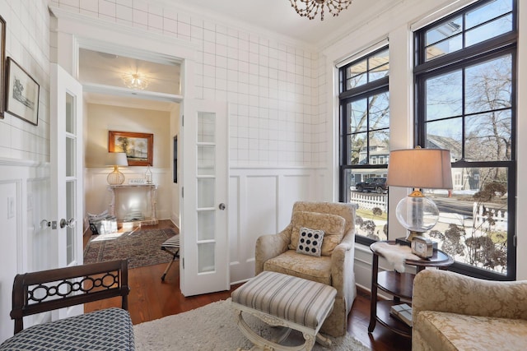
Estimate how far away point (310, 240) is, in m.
2.395
